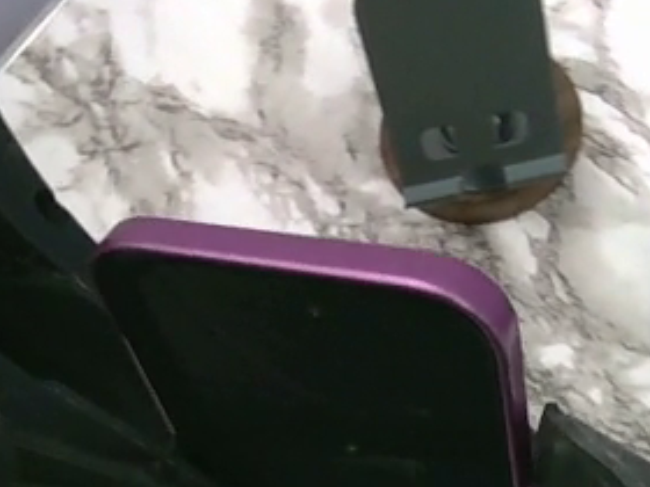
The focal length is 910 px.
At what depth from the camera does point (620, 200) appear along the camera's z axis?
0.41 meters

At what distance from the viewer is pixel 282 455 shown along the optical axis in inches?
6.64

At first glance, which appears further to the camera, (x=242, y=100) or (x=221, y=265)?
(x=242, y=100)

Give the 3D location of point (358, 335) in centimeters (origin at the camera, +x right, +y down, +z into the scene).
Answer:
(0.5, 1.4, 13.8)

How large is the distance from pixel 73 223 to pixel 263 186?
268mm

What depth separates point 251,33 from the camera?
0.49 m

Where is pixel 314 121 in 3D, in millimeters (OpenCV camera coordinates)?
(-5, -60, 465)

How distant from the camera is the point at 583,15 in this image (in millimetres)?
443

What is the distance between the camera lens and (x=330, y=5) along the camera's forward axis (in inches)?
19.16

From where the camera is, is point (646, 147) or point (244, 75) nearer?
point (646, 147)

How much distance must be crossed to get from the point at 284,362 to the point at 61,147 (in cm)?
38.8

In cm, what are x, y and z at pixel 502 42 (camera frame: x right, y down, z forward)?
(6.7, -7.5, 35.1)

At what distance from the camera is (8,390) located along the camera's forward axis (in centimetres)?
16.1

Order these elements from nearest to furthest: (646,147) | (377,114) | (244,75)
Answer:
(646,147)
(377,114)
(244,75)

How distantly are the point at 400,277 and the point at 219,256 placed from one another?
3.0 cm

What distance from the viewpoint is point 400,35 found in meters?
0.35

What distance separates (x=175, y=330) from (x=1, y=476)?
0.120 ft

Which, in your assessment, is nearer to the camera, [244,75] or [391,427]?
[391,427]

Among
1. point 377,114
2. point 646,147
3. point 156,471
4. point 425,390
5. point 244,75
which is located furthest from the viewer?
point 244,75

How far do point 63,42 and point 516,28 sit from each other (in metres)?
0.29

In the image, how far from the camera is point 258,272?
0.14 m

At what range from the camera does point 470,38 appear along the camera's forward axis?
35.0 cm

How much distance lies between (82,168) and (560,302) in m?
0.26
